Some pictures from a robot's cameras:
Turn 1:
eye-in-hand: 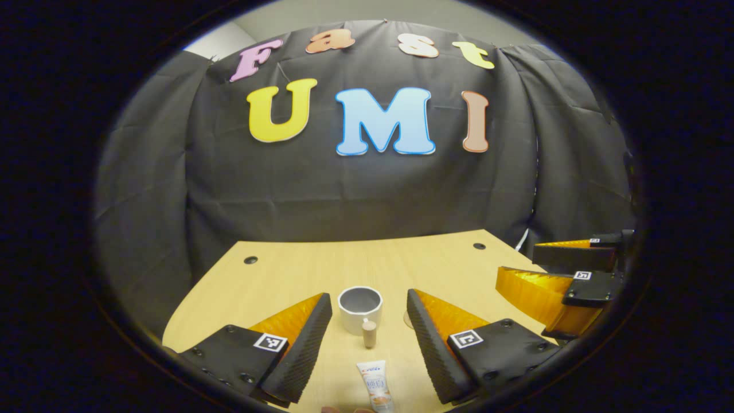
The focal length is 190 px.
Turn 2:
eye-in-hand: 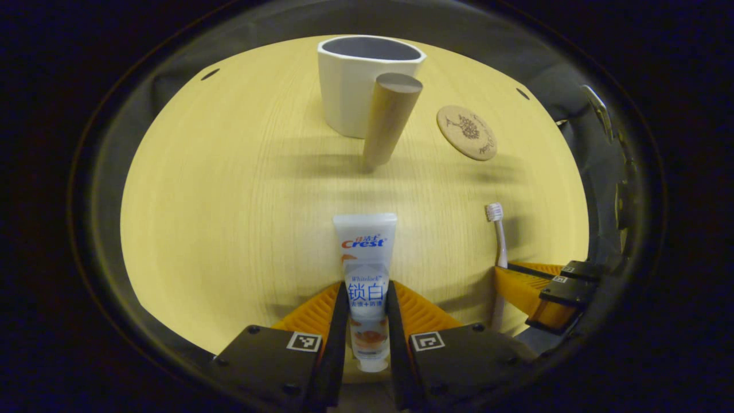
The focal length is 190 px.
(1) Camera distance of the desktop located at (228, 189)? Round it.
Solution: 15cm
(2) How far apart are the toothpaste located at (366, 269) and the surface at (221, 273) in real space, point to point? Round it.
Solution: 15cm
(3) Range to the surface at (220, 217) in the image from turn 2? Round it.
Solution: 14cm
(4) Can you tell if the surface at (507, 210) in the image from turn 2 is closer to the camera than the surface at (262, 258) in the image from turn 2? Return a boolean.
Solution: False
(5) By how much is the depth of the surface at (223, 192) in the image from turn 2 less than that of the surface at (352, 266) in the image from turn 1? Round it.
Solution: 43cm
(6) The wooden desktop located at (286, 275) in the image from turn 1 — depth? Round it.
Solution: 52cm
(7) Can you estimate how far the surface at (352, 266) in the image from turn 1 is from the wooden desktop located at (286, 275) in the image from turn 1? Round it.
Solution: 22cm
